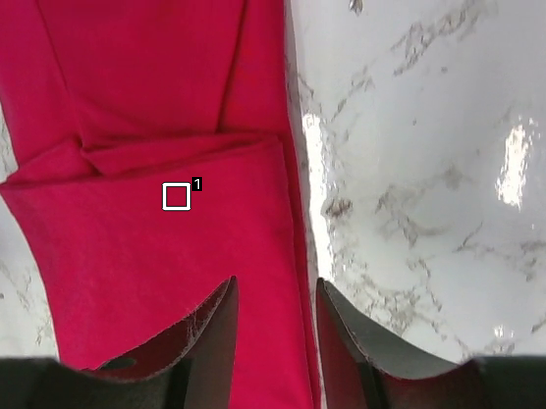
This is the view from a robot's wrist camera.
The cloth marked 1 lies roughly nine centimetres from the fingertips.
